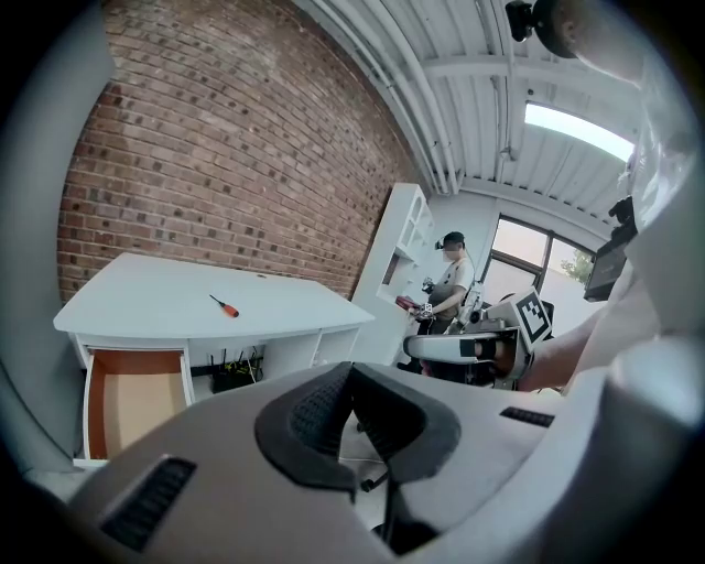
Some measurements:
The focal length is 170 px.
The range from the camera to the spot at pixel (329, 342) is 1076 millimetres.
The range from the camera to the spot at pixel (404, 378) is 82 millimetres.
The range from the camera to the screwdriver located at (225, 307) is 436 millimetres.
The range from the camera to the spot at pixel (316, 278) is 1368 millimetres.
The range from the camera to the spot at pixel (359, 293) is 1707 millimetres.
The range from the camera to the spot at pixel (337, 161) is 1089 millimetres.
